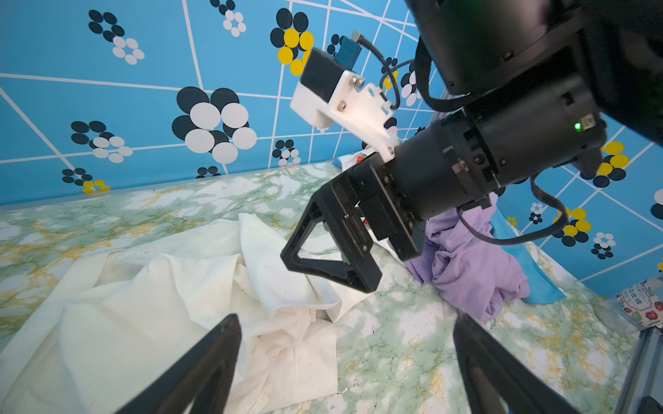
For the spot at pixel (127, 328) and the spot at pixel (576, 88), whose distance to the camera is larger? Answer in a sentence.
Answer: Out of the spot at pixel (127, 328) and the spot at pixel (576, 88), the one further from the camera is the spot at pixel (127, 328).
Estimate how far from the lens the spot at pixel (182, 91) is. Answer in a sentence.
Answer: From where the picture was taken, the spot at pixel (182, 91) is about 17.5 inches away.
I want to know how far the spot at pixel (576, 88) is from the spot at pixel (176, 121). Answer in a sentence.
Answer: The spot at pixel (576, 88) and the spot at pixel (176, 121) sit about 23.0 inches from each other.
